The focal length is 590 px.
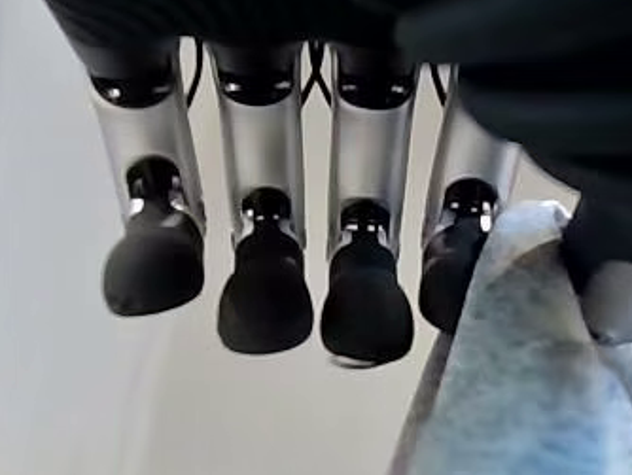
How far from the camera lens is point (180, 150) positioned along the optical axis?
12.5cm

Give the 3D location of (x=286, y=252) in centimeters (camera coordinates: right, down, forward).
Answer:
(-0.7, 0.4, 13.7)

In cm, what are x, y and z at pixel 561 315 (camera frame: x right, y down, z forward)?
(3.6, 1.1, 8.7)

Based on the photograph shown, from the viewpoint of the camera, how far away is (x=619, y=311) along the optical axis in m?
0.09

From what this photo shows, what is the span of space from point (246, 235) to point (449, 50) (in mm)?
83

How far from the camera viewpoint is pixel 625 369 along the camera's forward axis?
0.274ft

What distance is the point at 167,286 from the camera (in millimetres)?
116

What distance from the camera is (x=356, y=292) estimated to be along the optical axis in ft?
0.43

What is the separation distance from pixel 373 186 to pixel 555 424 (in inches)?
3.24

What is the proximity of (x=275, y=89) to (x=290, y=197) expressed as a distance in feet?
0.09

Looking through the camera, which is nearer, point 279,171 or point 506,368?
point 506,368

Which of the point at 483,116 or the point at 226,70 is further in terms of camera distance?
the point at 226,70

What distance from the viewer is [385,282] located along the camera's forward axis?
0.443 ft

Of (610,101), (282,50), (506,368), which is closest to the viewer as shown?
(610,101)

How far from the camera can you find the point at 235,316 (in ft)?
0.42

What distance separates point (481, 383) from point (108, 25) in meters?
0.07

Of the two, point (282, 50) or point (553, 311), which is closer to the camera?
point (553, 311)

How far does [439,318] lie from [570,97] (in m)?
0.07

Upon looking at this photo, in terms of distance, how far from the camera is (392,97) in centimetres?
13.0

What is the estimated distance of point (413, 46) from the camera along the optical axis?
0.07 metres

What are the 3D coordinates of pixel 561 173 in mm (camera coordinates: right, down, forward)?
(28, -7, 69)

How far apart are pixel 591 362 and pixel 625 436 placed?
0.01m

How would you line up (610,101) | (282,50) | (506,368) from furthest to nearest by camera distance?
(282,50) → (506,368) → (610,101)
